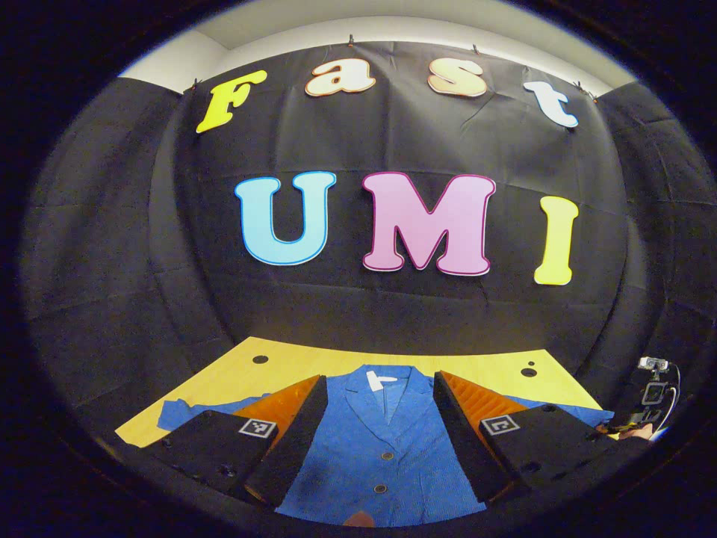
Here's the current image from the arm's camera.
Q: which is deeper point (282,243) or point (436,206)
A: point (282,243)
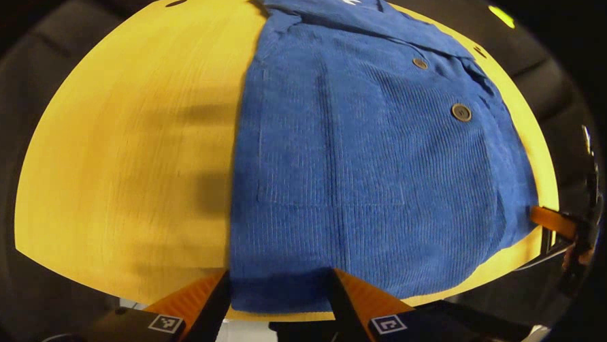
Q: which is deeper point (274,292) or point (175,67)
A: point (175,67)
